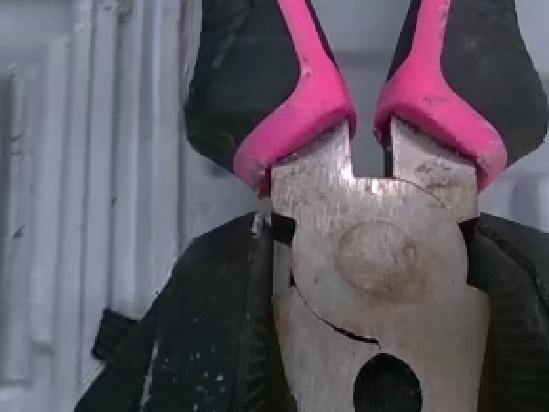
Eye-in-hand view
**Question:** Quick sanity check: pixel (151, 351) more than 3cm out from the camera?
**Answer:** yes

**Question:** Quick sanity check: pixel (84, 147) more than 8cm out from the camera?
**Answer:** yes

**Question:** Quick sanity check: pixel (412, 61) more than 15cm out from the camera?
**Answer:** no

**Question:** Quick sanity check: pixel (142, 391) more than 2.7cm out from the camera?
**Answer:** yes

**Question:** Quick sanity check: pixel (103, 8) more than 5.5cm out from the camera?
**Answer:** yes

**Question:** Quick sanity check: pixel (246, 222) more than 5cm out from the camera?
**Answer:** yes

